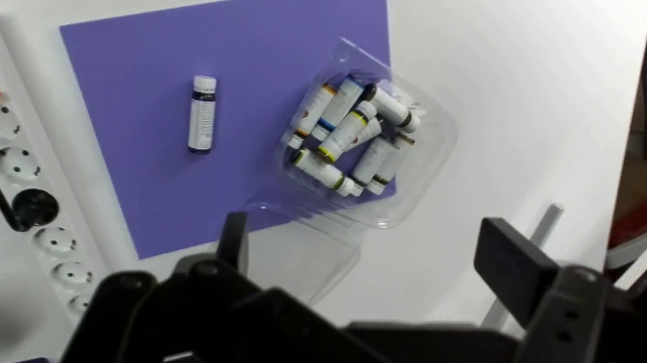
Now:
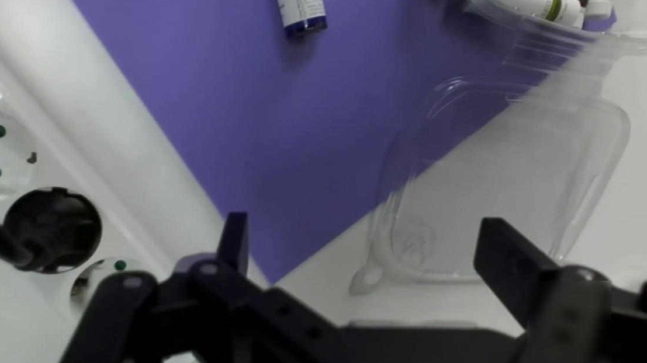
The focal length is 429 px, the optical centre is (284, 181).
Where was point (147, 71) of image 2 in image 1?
[110, 139]
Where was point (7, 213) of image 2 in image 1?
[17, 194]
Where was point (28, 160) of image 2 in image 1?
[35, 172]
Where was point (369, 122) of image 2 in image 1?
[222, 200]
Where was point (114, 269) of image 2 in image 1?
[56, 229]
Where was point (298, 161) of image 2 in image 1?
[175, 205]
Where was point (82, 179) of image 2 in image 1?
[56, 189]
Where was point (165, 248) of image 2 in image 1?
[87, 223]
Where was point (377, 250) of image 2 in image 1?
hidden
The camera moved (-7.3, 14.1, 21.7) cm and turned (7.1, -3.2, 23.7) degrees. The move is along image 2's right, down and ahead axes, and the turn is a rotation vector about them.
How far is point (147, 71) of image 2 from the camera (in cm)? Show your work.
Same point in image 1: (110, 139)
Lens distortion: small
With the camera's turn undone = (110, 139) rotated by (-7.1, 3.2, -23.7) degrees = (144, 259)
Disparity in y = 259 - 71 = 188 px
Pixels from centre = 259 - 181 = 78 px
Depth = (focal length * move down - pixels from centre * move ahead) / disparity = (429 * 14.1 - 78 * 21.7) / 188 = (6048.9 - 1692.6) / 188 = 4356.3 / 188 = 23.2 cm
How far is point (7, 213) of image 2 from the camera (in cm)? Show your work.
Same point in image 1: (17, 194)
Lens distortion: small
With the camera's turn undone = (17, 194) rotated by (-7.1, 3.2, -23.7) degrees = (80, 347)
Disparity in y = 347 - 213 = 134 px
Pixels from centre = 347 - 181 = 166 px
Depth = (focal length * move down - pixels from centre * move ahead) / disparity = (429 * 14.1 - 166 * 21.7) / 134 = (6048.9 - 3602.2) / 134 = 2446.7 / 134 = 18.3 cm
